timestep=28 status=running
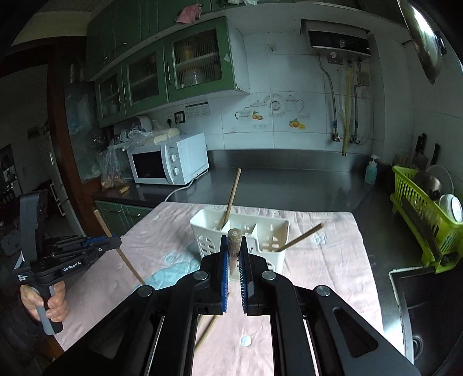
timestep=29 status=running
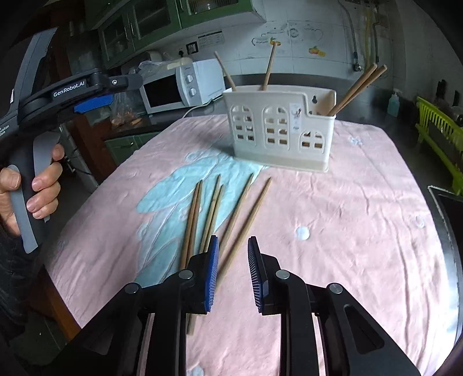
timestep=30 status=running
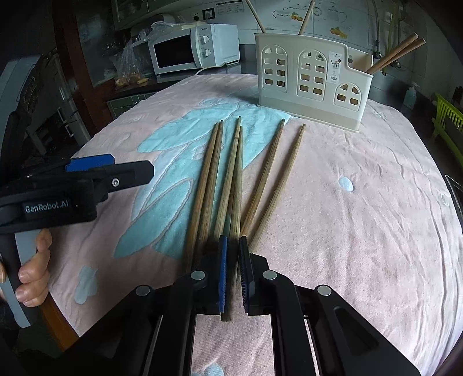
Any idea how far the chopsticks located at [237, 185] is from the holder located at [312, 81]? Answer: about 20.7 centimetres
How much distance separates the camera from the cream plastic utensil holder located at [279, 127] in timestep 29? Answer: about 27.2 centimetres
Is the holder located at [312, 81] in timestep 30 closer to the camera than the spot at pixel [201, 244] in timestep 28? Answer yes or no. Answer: yes
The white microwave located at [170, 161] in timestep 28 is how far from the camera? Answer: about 89.9 centimetres
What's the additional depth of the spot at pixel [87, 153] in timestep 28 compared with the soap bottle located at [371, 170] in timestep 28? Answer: about 32.5 centimetres
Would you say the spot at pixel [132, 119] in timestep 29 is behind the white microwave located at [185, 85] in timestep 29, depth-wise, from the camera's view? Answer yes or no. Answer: yes
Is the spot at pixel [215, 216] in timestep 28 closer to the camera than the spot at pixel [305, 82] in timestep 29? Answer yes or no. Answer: yes
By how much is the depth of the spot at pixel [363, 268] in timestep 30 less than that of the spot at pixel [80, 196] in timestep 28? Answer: 86.6 centimetres
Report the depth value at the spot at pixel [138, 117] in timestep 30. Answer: about 33.1 centimetres
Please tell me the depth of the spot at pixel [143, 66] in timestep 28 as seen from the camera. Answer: about 75.5 centimetres
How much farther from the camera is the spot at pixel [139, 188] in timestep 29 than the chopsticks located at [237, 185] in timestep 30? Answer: 17.7 centimetres
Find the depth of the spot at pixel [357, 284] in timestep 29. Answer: about 14.9 centimetres
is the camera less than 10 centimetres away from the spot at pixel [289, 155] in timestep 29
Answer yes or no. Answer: no
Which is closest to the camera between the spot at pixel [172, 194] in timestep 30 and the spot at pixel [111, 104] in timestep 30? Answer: the spot at pixel [172, 194] in timestep 30
